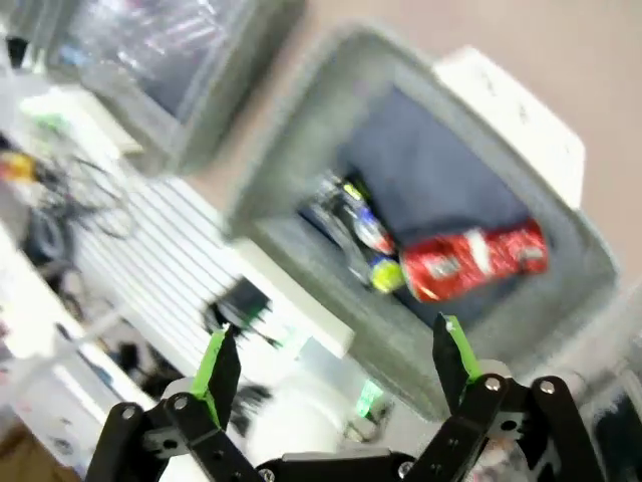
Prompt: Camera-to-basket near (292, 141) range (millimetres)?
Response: 311 mm.

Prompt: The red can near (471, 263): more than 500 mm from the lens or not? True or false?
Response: False.

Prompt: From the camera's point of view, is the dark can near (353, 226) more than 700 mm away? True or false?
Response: False.

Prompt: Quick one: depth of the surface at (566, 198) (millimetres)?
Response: 205 mm.

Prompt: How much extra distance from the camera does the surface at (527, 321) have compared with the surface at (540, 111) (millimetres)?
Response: 63 mm.

